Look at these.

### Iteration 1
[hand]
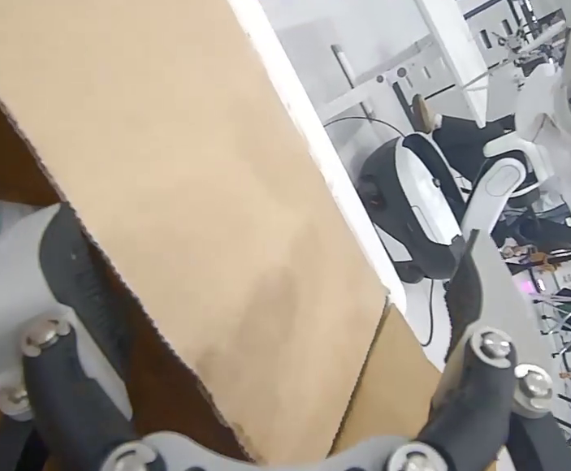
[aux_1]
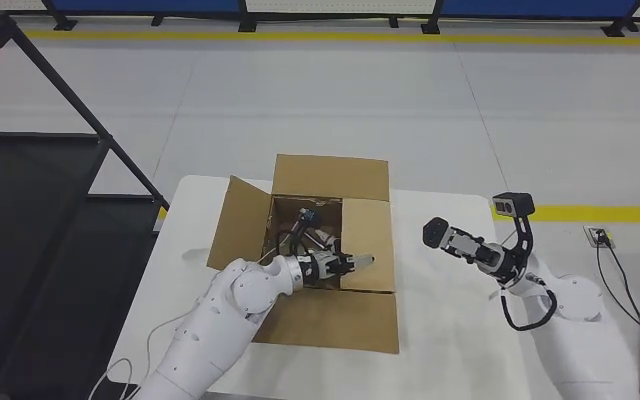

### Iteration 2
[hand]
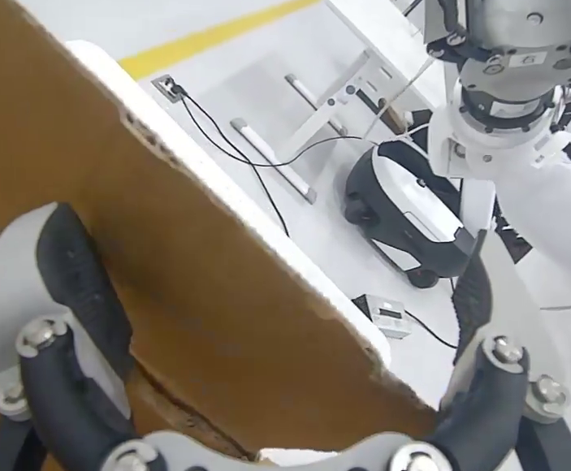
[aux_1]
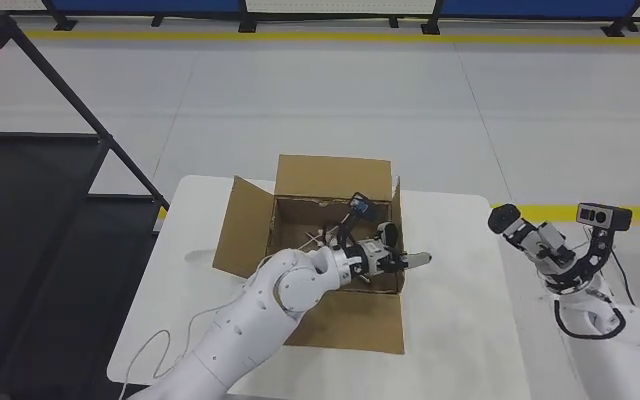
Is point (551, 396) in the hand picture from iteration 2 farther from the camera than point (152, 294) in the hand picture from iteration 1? No
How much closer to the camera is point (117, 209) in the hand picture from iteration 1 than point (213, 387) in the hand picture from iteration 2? 0.052 metres
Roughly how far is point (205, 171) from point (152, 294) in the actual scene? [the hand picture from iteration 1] About 0.050 metres
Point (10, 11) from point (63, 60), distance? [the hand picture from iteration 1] About 0.017 metres
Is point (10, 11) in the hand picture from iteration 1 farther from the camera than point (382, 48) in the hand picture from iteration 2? No
